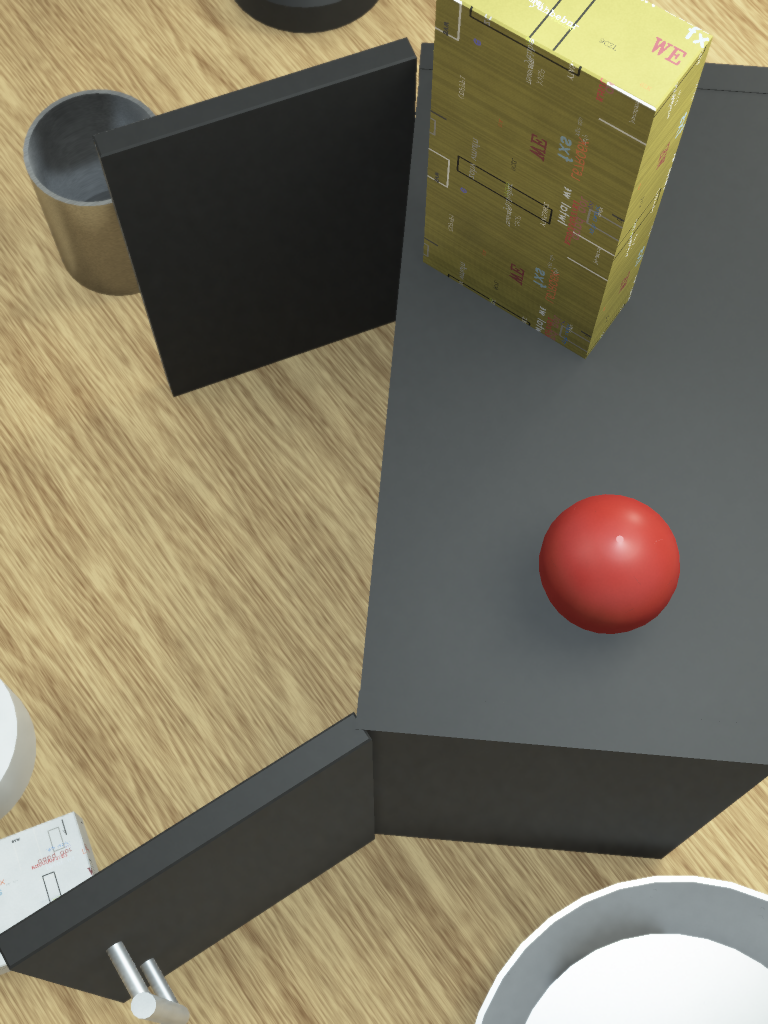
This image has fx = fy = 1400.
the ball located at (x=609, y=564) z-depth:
543 mm.
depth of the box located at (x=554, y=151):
526 mm.
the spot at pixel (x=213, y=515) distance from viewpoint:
891 mm.
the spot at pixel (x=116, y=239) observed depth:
889 mm.
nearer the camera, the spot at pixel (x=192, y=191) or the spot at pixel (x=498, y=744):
The spot at pixel (x=498, y=744).
